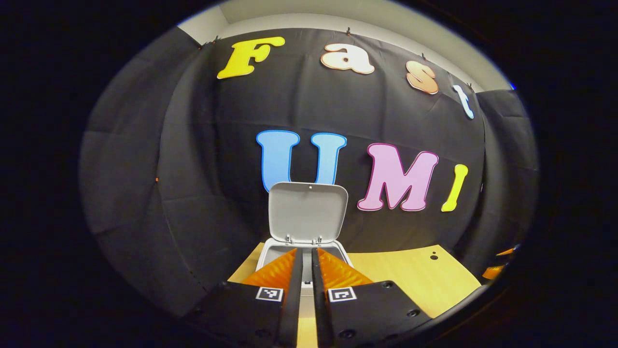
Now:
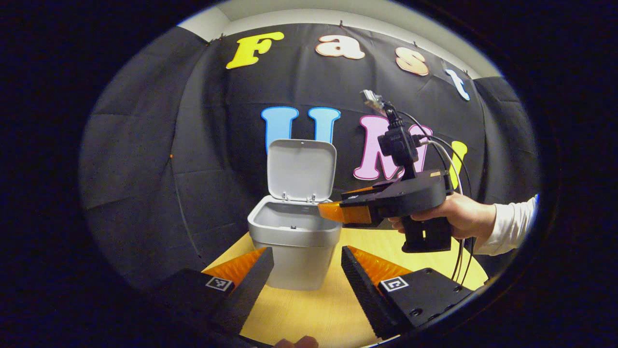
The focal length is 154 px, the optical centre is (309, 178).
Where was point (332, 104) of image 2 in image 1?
[337, 129]
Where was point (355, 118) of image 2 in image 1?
[362, 146]
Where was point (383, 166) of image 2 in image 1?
[387, 197]
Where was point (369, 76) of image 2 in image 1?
[378, 95]
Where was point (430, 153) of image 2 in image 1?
[433, 180]
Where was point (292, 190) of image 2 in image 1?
[296, 233]
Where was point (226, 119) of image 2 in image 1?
[216, 140]
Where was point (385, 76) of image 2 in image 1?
[395, 95]
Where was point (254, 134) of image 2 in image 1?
[248, 160]
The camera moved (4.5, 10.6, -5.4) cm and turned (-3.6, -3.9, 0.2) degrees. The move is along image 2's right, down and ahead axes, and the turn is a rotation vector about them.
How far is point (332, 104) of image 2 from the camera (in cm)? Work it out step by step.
Match in image 1: (337, 129)
Lens distortion: too large to triangulate
Depth by eye ~ 55.8 cm
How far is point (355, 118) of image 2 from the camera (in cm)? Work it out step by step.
Match in image 1: (362, 146)
Lens distortion: too large to triangulate
Depth by eye ~ 56.8 cm
